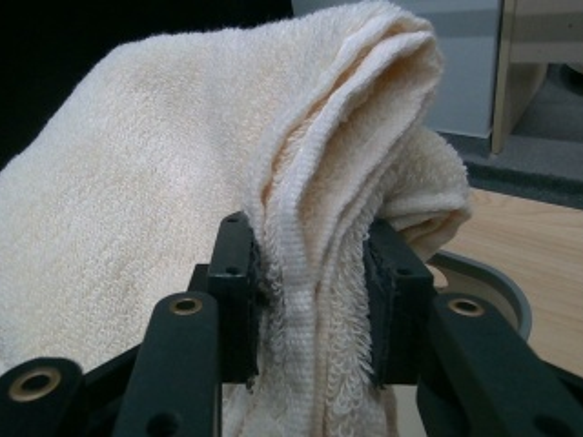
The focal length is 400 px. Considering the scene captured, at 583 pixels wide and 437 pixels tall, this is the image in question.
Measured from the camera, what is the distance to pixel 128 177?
113mm

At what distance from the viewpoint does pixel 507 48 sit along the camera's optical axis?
1.17 m

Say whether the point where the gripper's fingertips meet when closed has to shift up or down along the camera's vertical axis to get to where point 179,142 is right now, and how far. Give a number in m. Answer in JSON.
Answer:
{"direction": "up", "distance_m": 0.028}

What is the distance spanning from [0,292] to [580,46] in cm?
138.3

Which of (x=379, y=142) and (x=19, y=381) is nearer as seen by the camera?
(x=19, y=381)

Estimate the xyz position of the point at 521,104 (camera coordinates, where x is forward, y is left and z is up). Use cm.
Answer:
(147.3, -82.9, 41.1)

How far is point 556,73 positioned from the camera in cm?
168.6

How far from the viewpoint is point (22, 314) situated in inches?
4.10

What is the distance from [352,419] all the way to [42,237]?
99 mm

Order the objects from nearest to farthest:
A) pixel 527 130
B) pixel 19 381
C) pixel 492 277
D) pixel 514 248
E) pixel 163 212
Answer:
pixel 19 381
pixel 163 212
pixel 492 277
pixel 514 248
pixel 527 130

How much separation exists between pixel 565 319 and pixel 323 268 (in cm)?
30.5

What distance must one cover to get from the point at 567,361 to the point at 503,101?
3.911 ft

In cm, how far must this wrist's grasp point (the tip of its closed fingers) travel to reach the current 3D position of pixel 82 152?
7.6

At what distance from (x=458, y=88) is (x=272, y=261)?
1408mm

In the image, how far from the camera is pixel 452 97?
1338 mm

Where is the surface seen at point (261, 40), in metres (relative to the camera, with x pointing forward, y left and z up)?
(0.096, 0.007, 0.044)

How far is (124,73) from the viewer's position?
0.13 m

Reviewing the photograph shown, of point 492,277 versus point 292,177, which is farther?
point 492,277

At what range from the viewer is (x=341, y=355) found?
79mm

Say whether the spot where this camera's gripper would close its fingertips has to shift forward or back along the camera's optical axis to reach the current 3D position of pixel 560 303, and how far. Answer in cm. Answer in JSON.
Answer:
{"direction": "forward", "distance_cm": 20.1}

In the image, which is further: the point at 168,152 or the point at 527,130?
the point at 527,130

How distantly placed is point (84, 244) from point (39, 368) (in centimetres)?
5.5

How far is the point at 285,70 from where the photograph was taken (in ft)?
0.30

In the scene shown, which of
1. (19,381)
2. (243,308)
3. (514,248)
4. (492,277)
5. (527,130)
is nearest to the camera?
(19,381)

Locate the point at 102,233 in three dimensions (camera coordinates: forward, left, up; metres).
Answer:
(0.103, 0.051, -0.004)

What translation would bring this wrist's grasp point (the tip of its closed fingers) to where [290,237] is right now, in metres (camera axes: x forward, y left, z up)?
(-0.037, 0.002, 0.003)

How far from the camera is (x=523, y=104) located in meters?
1.49
